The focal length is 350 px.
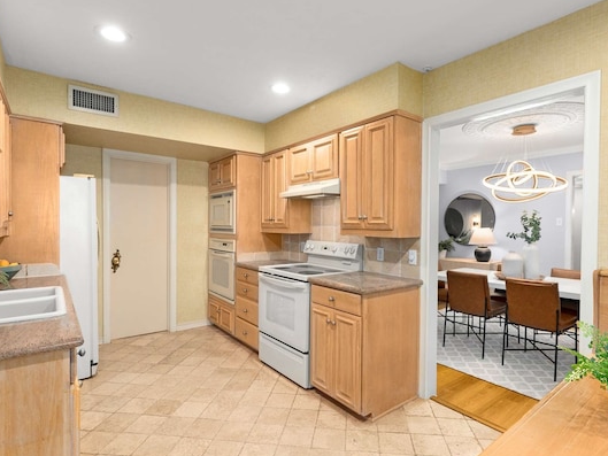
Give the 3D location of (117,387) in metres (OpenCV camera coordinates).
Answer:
(-1.48, 1.28, 2.86)

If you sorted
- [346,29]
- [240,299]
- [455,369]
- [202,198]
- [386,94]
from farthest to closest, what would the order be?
[202,198], [240,299], [455,369], [386,94], [346,29]

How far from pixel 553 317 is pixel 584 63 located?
2.18 meters

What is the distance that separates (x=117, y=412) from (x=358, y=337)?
176cm

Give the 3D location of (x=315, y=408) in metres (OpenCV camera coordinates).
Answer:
(0.09, 1.31, 2.51)

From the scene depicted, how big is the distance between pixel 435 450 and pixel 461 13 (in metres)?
2.52

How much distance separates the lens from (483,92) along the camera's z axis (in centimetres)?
226

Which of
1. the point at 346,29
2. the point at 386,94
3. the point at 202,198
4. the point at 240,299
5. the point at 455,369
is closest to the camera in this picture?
the point at 346,29

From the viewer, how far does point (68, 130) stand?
3.19m

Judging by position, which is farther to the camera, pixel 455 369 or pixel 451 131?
pixel 451 131

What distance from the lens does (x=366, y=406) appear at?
2289 mm

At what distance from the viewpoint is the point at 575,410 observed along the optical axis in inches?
38.8

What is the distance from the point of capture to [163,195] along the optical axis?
426 centimetres

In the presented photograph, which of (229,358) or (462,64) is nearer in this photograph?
(462,64)

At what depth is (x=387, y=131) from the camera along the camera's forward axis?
2.49 metres

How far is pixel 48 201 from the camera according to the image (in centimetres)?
290

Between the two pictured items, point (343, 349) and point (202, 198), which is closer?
point (343, 349)

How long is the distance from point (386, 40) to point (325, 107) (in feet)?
3.21

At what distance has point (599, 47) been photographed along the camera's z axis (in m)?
1.77

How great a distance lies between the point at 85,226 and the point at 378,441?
2783 millimetres

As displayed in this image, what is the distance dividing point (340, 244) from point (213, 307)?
2.01m

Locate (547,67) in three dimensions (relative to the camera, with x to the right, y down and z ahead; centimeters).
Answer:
(141, -93, 197)

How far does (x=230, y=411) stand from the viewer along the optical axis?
248 centimetres
